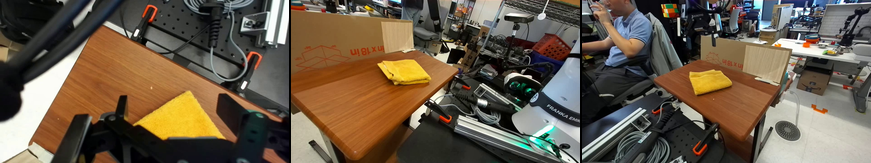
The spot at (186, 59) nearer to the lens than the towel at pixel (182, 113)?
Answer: nope
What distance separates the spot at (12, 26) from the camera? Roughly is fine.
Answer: 91 cm
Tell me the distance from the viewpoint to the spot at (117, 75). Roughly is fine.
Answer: 40 cm
